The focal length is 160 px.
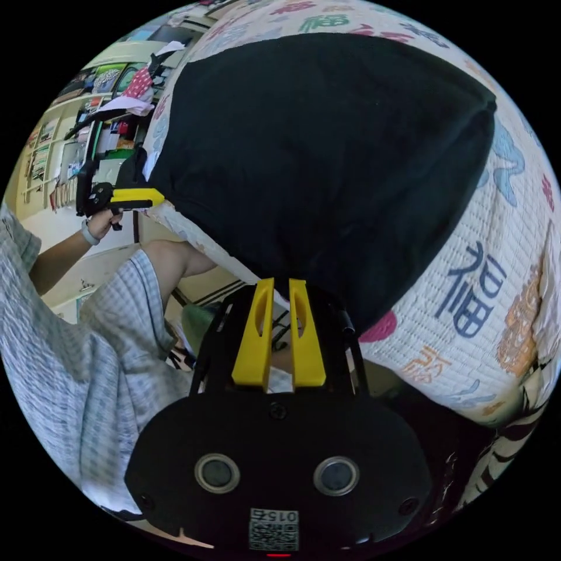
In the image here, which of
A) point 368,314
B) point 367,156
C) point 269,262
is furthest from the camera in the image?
point 269,262

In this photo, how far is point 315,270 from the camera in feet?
0.42

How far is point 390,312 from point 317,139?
0.451 ft

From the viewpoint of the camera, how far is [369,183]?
0.283ft

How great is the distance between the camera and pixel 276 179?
120 mm

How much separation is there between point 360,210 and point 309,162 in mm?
53

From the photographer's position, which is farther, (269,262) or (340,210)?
(269,262)

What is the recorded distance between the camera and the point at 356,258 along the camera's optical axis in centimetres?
10.7

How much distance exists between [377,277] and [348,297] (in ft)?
0.09

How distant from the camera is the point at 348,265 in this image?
0.11 metres

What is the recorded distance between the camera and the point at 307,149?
0.319 ft

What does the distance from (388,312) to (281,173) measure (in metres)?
0.14

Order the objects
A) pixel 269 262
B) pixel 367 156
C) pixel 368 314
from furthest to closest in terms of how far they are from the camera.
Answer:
1. pixel 269 262
2. pixel 368 314
3. pixel 367 156

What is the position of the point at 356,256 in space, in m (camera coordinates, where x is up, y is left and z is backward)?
(0.019, -0.052, -0.106)

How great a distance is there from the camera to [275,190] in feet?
0.41

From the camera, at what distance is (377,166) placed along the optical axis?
7.9 centimetres

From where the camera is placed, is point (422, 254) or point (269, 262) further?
point (269, 262)

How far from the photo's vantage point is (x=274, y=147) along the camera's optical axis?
0.358ft

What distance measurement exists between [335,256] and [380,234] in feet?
0.12

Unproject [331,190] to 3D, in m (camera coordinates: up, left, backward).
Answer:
(0.067, -0.035, -0.102)

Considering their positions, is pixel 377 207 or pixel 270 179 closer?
pixel 377 207

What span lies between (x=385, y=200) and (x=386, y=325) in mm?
89

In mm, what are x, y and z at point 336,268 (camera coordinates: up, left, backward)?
(12, -41, -118)
